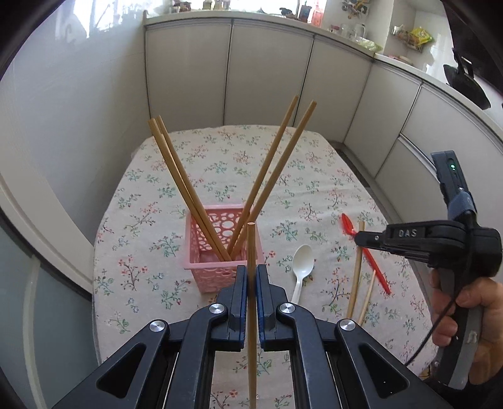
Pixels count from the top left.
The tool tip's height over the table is 14.9 centimeters.
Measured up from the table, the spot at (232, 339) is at 19.0 centimeters.
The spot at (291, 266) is 0.0 centimeters above the table.
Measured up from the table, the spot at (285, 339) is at 19.2 centimeters.
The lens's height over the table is 27.3 centimeters.
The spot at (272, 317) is 18.7 centimeters above the table.
